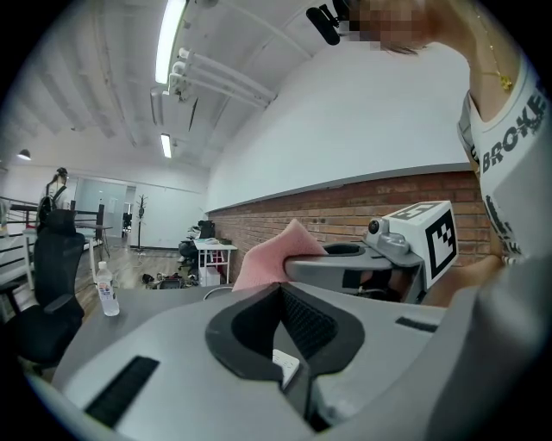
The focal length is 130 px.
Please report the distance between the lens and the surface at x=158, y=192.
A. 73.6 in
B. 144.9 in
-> B.
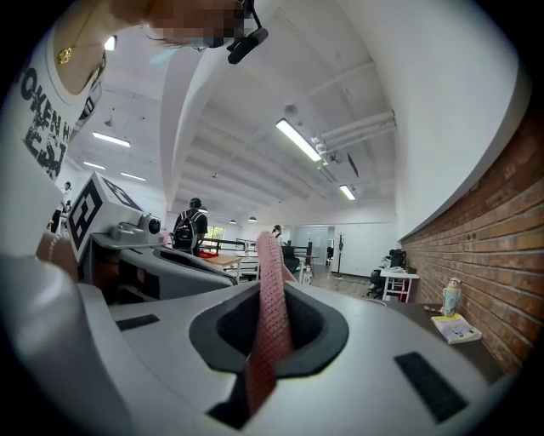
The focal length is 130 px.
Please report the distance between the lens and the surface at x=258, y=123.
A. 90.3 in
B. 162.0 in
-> A.
